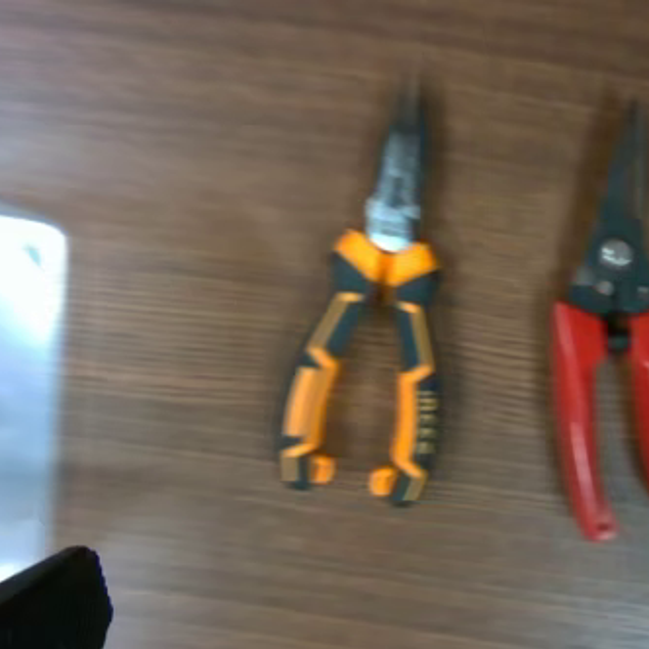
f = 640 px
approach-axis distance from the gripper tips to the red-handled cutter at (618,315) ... 16.1 cm
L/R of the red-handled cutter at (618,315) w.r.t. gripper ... right
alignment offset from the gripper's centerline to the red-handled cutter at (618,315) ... right: 7.9 cm, then down: 2.0 cm
